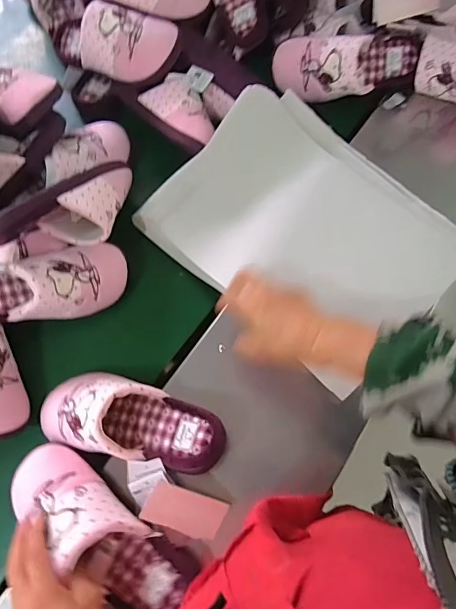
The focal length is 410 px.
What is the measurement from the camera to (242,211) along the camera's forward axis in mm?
588

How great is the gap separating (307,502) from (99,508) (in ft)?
0.75

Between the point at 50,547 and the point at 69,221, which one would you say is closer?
the point at 50,547

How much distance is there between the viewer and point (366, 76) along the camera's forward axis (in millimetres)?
684

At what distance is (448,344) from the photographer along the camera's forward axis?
12.47 inches

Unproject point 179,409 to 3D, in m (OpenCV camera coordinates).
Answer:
(-0.058, 0.126, 0.491)

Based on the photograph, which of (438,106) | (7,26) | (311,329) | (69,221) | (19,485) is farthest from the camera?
(7,26)

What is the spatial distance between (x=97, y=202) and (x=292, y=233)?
10.37 inches

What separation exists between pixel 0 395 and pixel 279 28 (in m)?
0.74

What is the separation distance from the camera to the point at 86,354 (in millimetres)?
584

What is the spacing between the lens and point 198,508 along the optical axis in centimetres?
46.8

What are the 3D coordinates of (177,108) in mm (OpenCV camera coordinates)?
(-76, -295, 613)

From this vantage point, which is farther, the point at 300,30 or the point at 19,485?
the point at 300,30

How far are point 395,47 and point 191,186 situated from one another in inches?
16.16

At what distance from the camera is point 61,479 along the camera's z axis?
0.45 metres

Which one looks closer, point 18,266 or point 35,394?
point 18,266

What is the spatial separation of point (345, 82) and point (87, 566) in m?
0.75

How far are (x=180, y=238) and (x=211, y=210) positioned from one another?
2.41 inches

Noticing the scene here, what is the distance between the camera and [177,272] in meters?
0.62

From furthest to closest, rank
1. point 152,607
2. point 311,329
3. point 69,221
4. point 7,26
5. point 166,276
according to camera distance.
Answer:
point 7,26, point 166,276, point 69,221, point 152,607, point 311,329

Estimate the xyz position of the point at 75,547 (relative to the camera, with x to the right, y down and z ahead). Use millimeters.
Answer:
(-151, 240, 402)

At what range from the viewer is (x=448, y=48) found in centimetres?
61.9

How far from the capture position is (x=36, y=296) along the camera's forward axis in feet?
1.61
